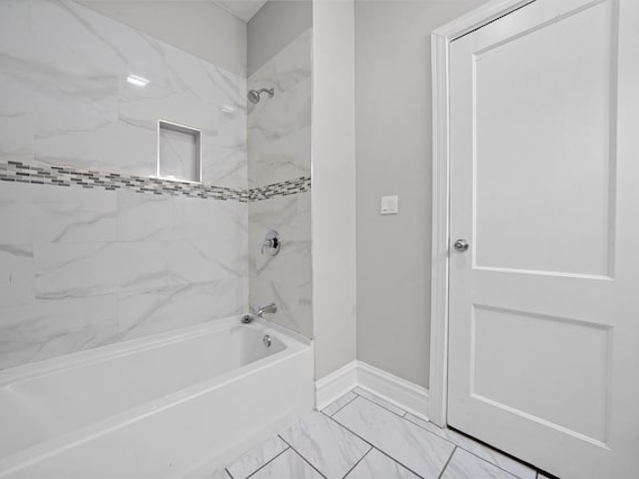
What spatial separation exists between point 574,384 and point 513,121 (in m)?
1.05

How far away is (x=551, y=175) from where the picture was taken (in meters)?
1.09

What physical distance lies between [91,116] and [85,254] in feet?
2.31

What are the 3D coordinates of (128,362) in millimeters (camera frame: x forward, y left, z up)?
(1378, 983, -635)

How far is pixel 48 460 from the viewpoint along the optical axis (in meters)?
0.74

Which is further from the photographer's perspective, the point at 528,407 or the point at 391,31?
the point at 391,31

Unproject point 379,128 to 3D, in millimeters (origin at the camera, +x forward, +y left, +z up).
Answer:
(1634, -348, 658)

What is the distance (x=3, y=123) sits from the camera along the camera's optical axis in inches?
45.7

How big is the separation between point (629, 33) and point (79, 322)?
252 centimetres

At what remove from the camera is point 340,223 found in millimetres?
1686

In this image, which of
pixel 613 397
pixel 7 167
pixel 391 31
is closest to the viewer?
pixel 613 397

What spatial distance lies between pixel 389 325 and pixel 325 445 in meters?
0.68

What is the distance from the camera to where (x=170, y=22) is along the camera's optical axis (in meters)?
1.64

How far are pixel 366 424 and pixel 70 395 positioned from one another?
4.57 ft

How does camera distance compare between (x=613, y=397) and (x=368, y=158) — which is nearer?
(x=613, y=397)

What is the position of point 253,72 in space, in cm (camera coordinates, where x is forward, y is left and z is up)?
(193, 47, 119)

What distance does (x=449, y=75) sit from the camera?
1340mm

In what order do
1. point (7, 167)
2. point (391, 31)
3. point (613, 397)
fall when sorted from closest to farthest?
point (613, 397)
point (7, 167)
point (391, 31)

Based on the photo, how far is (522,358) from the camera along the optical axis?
1162 millimetres

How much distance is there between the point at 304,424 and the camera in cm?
138

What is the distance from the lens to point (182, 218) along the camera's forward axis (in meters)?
1.67

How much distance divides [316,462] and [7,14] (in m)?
2.37

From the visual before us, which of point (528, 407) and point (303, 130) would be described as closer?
point (528, 407)
